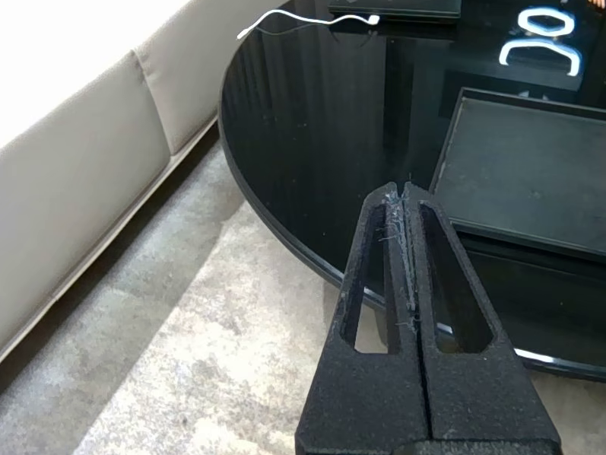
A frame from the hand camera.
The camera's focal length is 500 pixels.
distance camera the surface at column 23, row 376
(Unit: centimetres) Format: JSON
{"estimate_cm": 95.1}
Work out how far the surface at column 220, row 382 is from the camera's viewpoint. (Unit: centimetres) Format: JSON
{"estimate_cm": 88.1}
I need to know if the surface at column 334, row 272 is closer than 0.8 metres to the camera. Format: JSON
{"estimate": true}
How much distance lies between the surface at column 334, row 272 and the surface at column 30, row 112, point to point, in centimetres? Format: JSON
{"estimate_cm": 58.6}
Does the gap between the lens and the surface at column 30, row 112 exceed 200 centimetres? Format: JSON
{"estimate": false}
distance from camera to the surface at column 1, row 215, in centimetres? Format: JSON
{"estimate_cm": 76.3}
